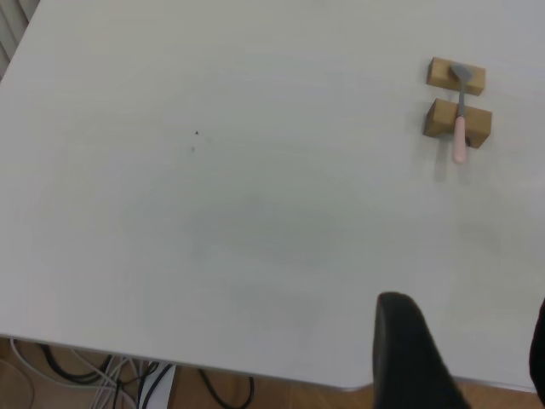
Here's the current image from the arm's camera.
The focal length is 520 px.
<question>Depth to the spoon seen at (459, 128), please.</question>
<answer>0.534 m</answer>
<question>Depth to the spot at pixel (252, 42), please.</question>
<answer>0.610 m</answer>
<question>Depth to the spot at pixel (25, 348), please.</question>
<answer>1.306 m</answer>
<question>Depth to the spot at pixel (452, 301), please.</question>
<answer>0.490 m</answer>
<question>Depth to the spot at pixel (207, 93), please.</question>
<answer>0.574 m</answer>
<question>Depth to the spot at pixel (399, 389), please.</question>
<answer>0.085 m</answer>
